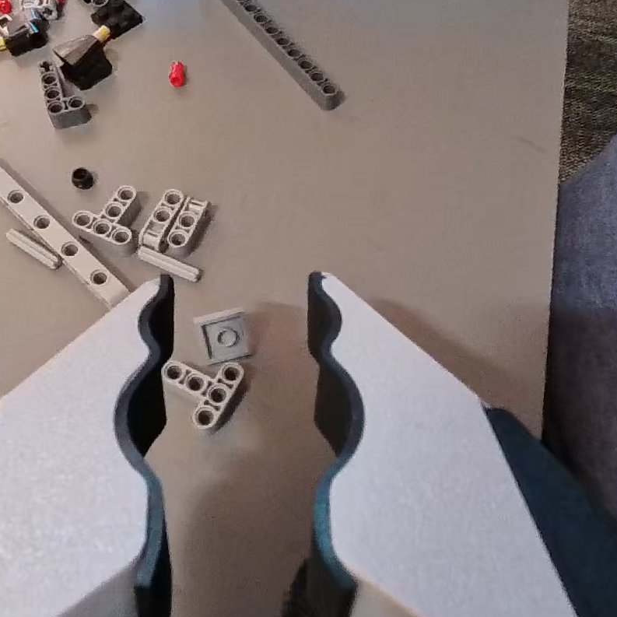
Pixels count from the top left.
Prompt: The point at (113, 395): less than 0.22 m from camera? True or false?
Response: true

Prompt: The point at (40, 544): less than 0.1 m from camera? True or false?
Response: true

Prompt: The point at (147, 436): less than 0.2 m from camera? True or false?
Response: true

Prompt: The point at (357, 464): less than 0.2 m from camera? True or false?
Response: true

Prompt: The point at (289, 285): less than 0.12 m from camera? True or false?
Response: false

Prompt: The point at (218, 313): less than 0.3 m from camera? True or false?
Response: true

